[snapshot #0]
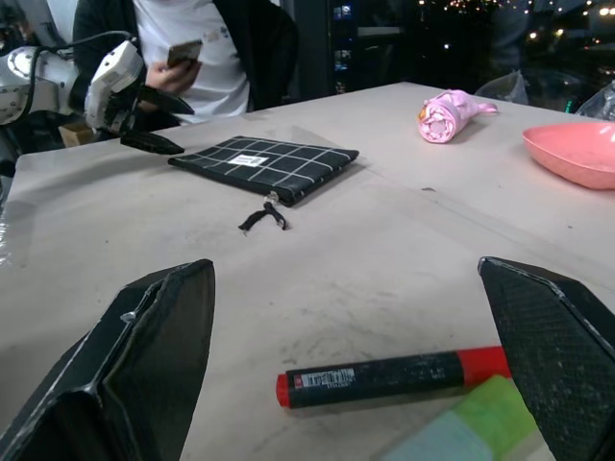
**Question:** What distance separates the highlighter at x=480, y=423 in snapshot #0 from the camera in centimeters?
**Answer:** approx. 16.6 cm

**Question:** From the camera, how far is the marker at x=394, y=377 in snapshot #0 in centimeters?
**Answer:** approx. 19.0 cm

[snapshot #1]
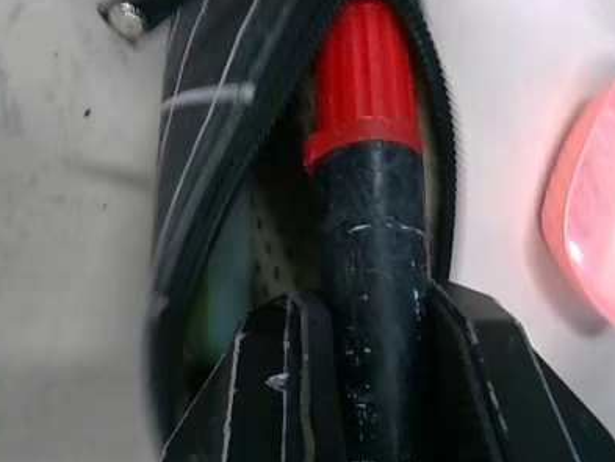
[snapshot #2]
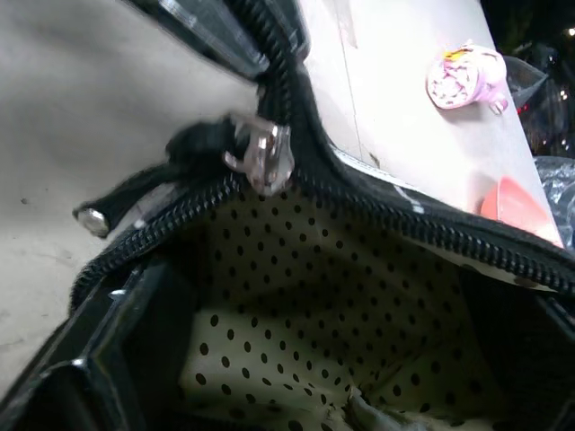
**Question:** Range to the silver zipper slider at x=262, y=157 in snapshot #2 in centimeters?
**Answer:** approx. 5.8 cm

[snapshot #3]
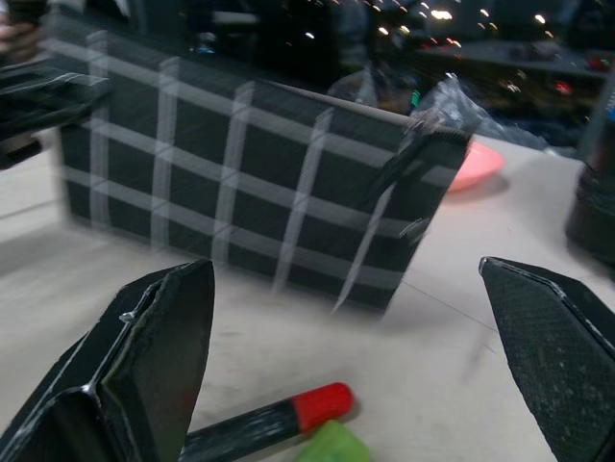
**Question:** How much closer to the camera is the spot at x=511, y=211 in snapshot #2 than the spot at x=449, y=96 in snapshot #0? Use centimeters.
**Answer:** 18.0 cm

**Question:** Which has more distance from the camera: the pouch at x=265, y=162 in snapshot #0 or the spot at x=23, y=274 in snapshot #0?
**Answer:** the pouch at x=265, y=162 in snapshot #0

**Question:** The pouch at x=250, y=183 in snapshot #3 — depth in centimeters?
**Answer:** approx. 20.7 cm

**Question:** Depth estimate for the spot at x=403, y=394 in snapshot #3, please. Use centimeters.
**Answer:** approx. 20.8 cm

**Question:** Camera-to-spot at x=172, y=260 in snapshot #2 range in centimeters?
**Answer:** approx. 7.5 cm

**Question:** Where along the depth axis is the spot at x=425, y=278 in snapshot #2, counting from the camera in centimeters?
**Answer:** approx. 8.8 cm

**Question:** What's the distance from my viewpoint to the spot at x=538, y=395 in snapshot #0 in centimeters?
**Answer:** approx. 7.5 cm

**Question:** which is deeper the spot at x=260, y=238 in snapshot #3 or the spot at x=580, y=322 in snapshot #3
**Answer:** the spot at x=260, y=238 in snapshot #3

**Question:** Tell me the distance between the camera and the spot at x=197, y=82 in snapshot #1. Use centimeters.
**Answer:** approx. 10.9 cm

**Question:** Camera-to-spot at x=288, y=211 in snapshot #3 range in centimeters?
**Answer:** approx. 21.1 cm

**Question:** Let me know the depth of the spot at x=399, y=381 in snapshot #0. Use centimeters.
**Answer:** approx. 18.9 cm

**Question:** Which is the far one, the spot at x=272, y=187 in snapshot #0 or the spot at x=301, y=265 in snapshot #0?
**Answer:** the spot at x=272, y=187 in snapshot #0

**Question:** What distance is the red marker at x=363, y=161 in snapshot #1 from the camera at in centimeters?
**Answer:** approx. 9.3 cm

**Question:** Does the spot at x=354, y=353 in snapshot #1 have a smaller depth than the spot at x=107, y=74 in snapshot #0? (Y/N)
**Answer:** Y

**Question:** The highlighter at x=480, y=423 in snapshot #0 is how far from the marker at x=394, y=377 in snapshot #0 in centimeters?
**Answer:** approx. 4.2 cm

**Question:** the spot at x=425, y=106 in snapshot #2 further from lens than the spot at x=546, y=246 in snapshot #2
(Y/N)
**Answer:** Y

